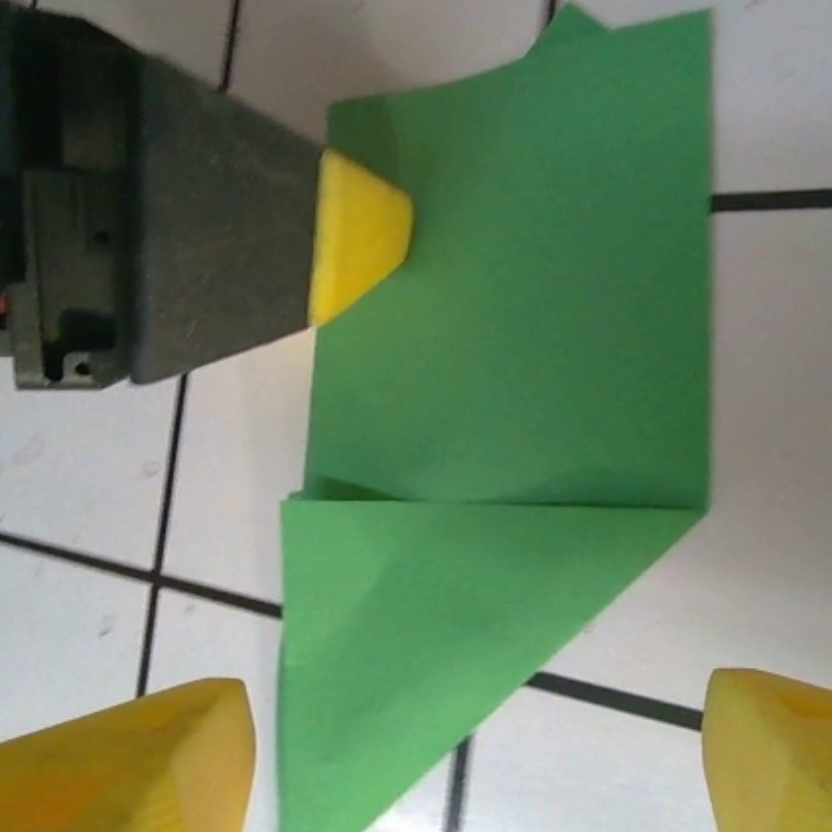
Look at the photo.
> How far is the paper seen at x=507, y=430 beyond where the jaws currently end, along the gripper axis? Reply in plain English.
That'd be 8.5 centimeters.
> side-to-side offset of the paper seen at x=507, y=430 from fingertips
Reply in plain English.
Something like 0.9 centimeters right.
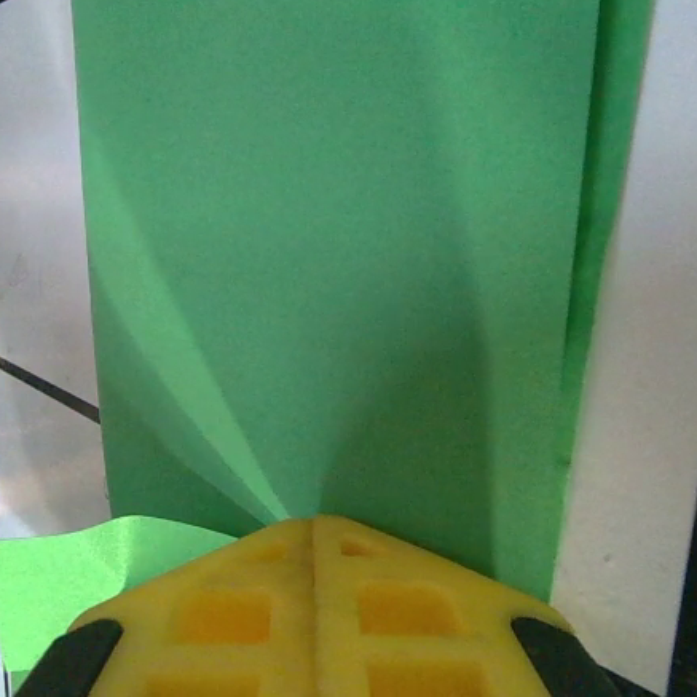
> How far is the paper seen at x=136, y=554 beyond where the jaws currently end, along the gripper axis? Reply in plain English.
That'd be 2.1 centimeters.
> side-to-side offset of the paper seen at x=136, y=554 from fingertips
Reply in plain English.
Something like 3.3 centimeters left.
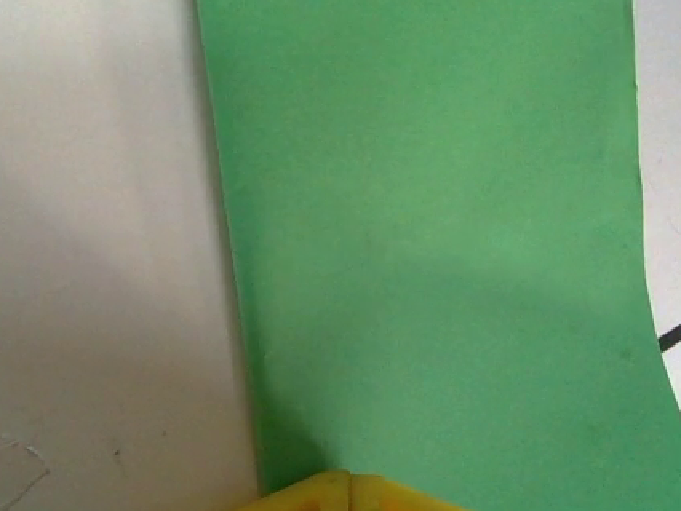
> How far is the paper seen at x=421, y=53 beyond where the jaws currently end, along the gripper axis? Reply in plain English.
That'd be 3.8 centimeters.
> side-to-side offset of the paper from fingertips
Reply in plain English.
Something like 1.3 centimeters right.
